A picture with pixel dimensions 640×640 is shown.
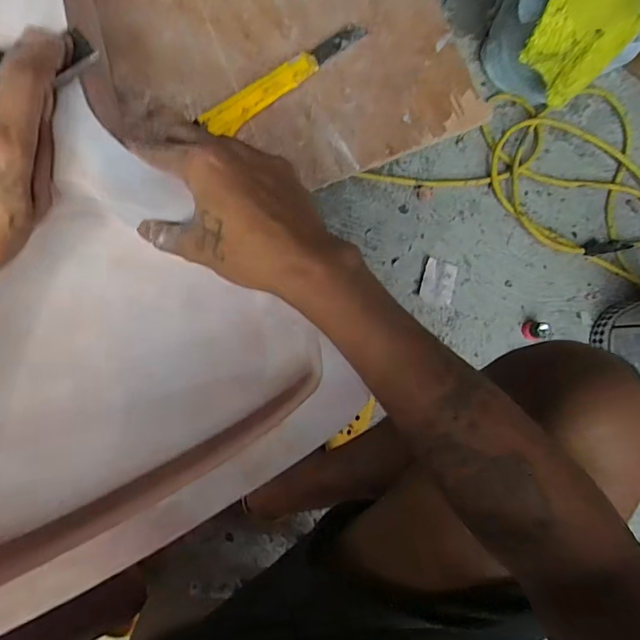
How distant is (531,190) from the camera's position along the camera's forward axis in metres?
0.76

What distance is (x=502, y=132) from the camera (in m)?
0.73

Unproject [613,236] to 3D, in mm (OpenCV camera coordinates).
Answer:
(461, -131, 728)

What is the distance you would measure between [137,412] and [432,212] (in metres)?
0.55

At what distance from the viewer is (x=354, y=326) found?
0.852 ft

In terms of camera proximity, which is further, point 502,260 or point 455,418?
point 502,260

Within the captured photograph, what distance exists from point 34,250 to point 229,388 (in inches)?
7.22

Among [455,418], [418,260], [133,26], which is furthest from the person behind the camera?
[418,260]

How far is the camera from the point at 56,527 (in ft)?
1.14

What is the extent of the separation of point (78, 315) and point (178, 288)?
78 millimetres

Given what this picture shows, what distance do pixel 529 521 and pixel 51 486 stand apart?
1.088 ft

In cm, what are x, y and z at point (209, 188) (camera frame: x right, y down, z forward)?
(-6.2, -7.4, 26.1)

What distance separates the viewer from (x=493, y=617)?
315mm

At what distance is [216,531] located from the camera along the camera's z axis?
664 mm

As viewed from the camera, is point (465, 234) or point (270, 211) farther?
point (465, 234)

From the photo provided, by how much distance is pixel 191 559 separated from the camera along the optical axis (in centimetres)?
64.4

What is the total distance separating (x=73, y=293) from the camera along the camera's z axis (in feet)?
1.18

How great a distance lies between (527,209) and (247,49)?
0.51 metres

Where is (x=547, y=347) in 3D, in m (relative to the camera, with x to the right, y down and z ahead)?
(0.176, 0.021, 0.357)

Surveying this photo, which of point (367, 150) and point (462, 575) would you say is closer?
point (462, 575)

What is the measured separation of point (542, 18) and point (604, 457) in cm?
53.6

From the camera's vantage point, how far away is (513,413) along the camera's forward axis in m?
0.27

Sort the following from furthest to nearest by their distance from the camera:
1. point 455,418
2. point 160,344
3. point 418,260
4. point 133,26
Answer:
1. point 418,260
2. point 133,26
3. point 160,344
4. point 455,418
